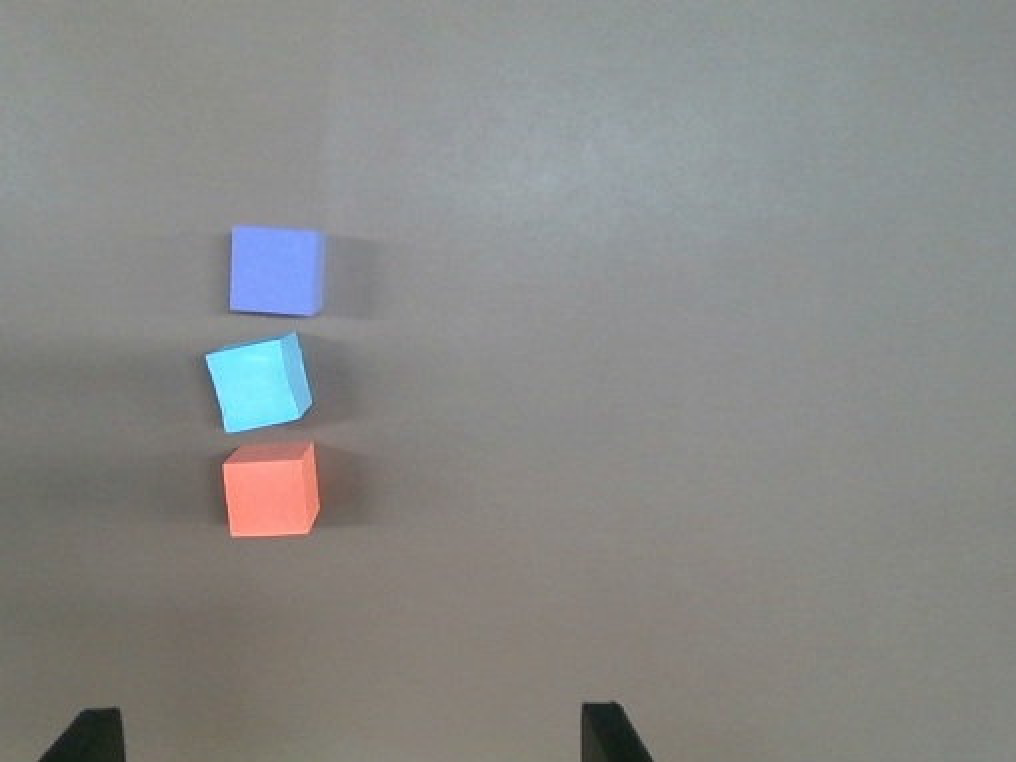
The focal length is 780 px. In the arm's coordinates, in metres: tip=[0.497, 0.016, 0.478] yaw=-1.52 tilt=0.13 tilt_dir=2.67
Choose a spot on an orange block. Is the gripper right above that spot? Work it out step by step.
Orange block: at (269, 481)
Spot straight below the gripper: (423, 374)
Error right in the image ~ -0.118 m
Error up in the image ~ -0.072 m
Image right, in the arm's axes = (cos(yaw), sin(yaw)) = (cos(-1.52), sin(-1.52)) = (0.051, -0.999)
Image up, in the arm's axes = (-sin(yaw), cos(yaw)) = (0.999, 0.051)
Move = error right * image right + error up * image up = -0.118 * (0.051, -0.999) + (-0.072) * (0.999, 0.051) = (-0.078, 0.114) m
New position = tip + move = (0.497, 0.016) + (-0.078, 0.114) = (0.419, 0.130) m
Distance to move = sqrt((-0.078)**2 + 0.114**2) = 0.138 m
Lined up (within 0.02 m)? 0.138 >= 0.02, so no
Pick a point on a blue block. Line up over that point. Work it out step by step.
Blue block: at (261, 377)
Spot straight below the gripper: (423, 374)
Error right in the image ~ -0.118 m
Error up in the image ~ 0.009 m
Image right, in the arm's axes = (cos(yaw), sin(yaw)) = (cos(-1.52), sin(-1.52)) = (0.051, -0.999)
Image up, in the arm's axes = (-sin(yaw), cos(yaw)) = (0.999, 0.051)
Move = error right * image right + error up * image up = -0.118 * (0.051, -0.999) + 0.009 * (0.999, 0.051) = (0.003, 0.118) m
New position = tip + move = (0.497, 0.016) + (0.003, 0.118) = (0.500, 0.134) m
Distance to move = sqrt(0.003**2 + 0.118**2) = 0.118 m
Lined up before the move (within 0.02 m)? 0.118 >= 0.02, so no
